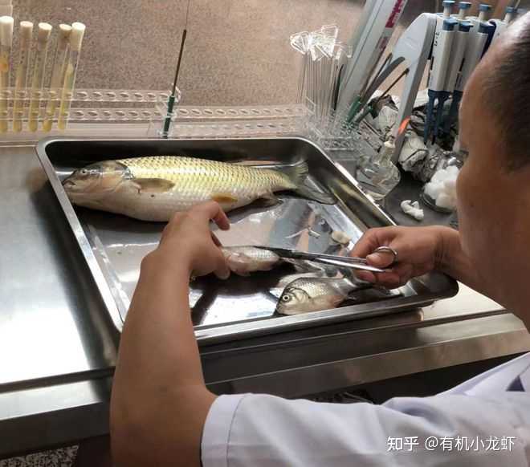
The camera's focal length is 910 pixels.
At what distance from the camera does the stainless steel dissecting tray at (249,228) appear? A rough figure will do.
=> Close to 115 centimetres.
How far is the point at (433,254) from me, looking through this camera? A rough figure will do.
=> About 110 centimetres.
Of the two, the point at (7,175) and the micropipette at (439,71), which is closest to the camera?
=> The point at (7,175) is closer.
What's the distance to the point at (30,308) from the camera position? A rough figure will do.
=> Approximately 95 centimetres.
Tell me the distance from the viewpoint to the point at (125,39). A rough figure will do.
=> 145 centimetres or so.
